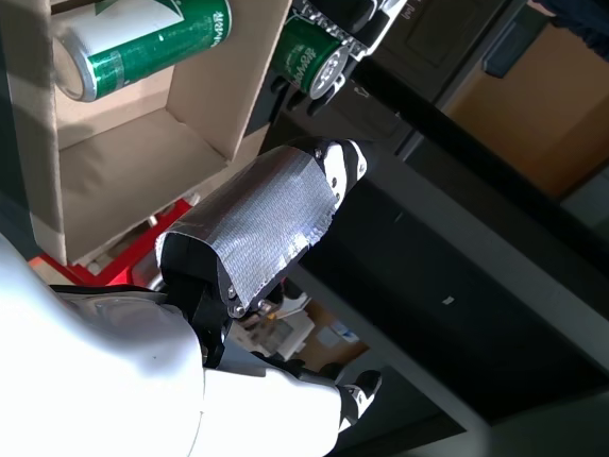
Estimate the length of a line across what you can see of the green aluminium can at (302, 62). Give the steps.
Real size ≈ 4.9 cm
Edge pixels: (290, 80), (324, 31)
Size in pixels = √((324 − 290)² + (80 − 31)²) = 60 px
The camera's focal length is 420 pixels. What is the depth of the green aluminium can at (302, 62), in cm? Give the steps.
Depth = focal length × real size ÷ size in pixels = 420 × 4.9 ÷ 60 = 34.3 cm
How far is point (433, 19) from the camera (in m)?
1.642
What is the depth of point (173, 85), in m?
0.395
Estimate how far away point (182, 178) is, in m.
0.376
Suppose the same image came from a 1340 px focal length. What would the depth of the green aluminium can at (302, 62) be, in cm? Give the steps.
Depth = focal length × real size ÷ size in pixels = 1340 × 4.9 ÷ 60 = 109.4 cm
